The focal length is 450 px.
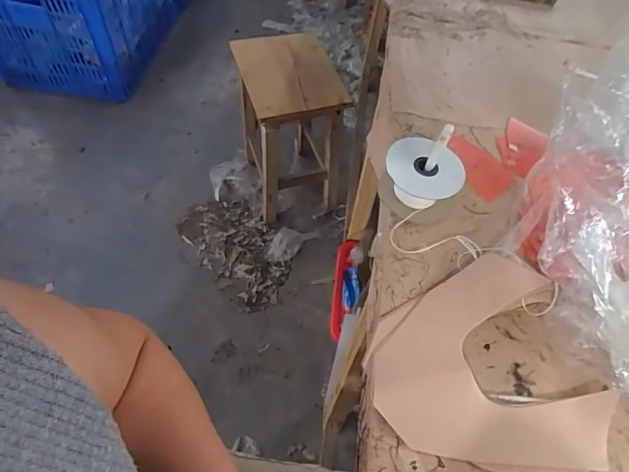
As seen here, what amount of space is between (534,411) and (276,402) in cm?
81.8

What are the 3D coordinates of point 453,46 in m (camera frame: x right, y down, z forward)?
(0.232, -0.314, 0.721)

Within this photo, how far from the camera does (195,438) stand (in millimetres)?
363

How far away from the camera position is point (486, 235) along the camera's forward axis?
1.689 feet

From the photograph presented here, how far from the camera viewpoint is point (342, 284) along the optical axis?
104.6cm

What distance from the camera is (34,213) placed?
1.38 meters

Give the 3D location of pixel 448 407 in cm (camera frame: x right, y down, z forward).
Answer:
(12.3, 15.6, 39.7)

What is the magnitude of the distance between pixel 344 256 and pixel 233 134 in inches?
28.75

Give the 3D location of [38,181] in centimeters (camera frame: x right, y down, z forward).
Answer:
(-83.7, -16.5, 143.2)

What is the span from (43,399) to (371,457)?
261mm

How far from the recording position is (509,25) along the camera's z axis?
77.0cm

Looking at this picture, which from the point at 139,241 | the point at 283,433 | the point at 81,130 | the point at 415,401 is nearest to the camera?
the point at 415,401

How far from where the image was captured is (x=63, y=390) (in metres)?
0.24

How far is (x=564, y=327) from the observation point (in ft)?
1.42

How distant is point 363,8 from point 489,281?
1859mm

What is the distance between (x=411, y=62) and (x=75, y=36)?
4.167 feet

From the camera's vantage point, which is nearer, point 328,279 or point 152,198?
point 328,279

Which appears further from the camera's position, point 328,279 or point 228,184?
point 228,184

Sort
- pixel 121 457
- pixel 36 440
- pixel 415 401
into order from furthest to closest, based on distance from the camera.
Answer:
pixel 415 401
pixel 121 457
pixel 36 440

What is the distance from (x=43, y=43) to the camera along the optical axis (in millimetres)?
1508

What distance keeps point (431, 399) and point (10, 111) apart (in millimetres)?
1734

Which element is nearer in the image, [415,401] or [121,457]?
[121,457]

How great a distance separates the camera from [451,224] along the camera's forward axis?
51.9 centimetres
